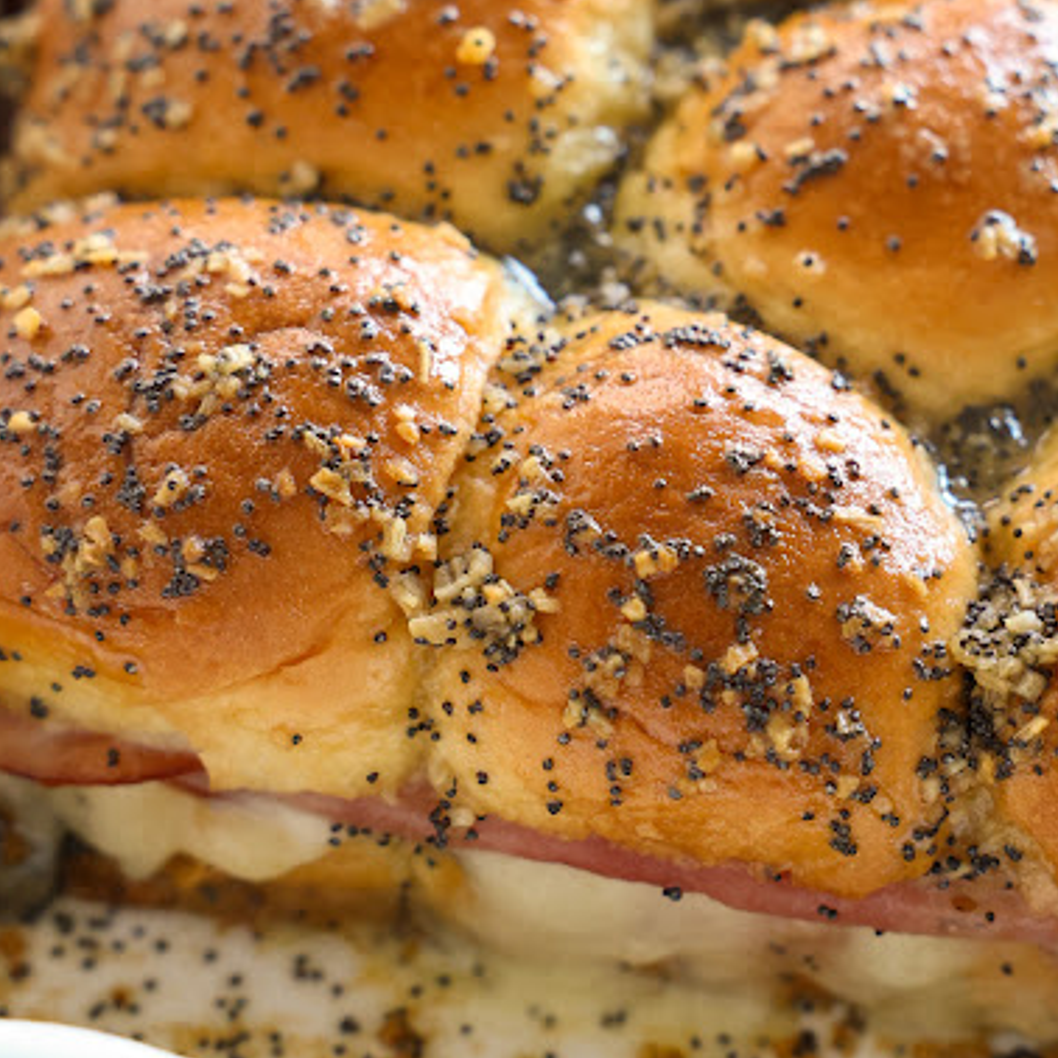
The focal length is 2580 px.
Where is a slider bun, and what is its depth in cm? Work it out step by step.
Position in the image: (701, 608)
Opposite edges: (555, 345), (857, 894)
Size in the image = √((857 − 555)² + (894 − 345)²) = 627 px
Physical size ≈ 6.2 cm
Depth = focal length × physical size / size in the image = 2580 × 6.2 / 627 = 25.5 cm
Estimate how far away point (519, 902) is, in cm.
27.6
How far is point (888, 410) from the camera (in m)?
0.28
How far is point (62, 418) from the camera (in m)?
0.26
